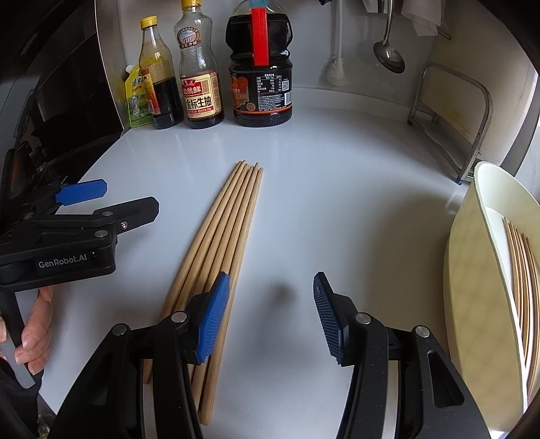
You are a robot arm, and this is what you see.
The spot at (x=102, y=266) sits 70 millimeters from the camera.
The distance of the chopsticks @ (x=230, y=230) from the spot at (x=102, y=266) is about 111 millimeters.
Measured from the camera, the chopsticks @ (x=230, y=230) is 172 millimeters away.
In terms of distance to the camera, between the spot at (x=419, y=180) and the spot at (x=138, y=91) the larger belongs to the spot at (x=138, y=91).
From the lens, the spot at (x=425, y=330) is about 61 millimeters away.
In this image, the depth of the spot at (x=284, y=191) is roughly 206 millimeters.
